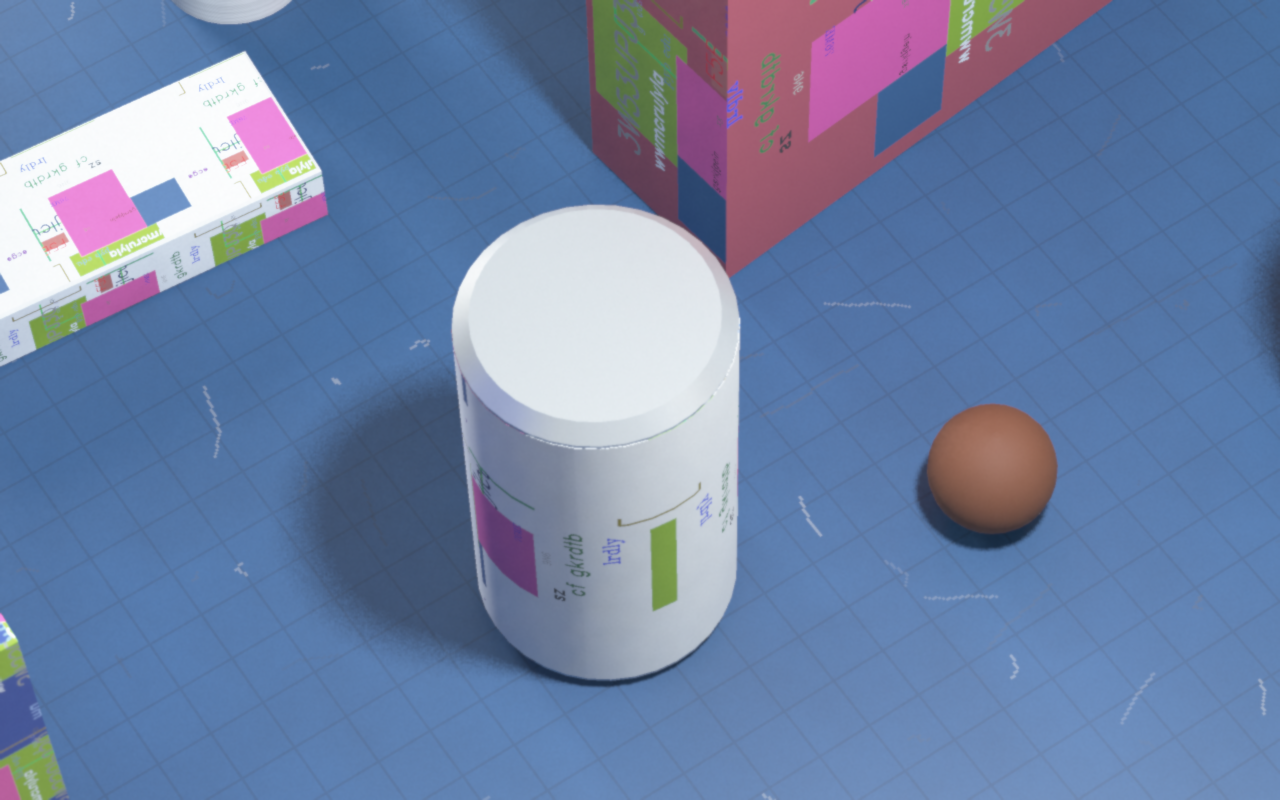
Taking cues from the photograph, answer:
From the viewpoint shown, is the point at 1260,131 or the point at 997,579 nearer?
the point at 997,579

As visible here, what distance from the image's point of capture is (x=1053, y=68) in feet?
3.489

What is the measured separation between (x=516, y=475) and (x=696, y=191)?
0.485 ft

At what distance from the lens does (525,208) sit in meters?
1.041

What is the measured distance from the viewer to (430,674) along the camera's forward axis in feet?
3.174

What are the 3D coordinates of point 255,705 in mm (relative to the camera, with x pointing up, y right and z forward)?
(-77, -96, 964)

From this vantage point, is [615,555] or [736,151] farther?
[736,151]

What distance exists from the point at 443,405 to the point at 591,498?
0.133 metres

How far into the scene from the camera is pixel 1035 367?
101.2 cm

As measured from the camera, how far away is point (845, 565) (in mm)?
982

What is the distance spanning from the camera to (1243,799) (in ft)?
3.103

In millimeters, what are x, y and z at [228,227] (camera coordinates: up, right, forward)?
(46, -109, 1021)

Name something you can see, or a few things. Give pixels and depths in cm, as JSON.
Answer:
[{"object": "ball", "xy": [992, 468], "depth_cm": 96.1}]

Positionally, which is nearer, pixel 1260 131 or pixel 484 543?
pixel 484 543

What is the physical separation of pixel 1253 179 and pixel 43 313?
32.7 centimetres

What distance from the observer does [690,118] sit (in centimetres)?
98.3

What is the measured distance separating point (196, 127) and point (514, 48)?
0.096 m

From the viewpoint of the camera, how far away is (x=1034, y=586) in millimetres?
978
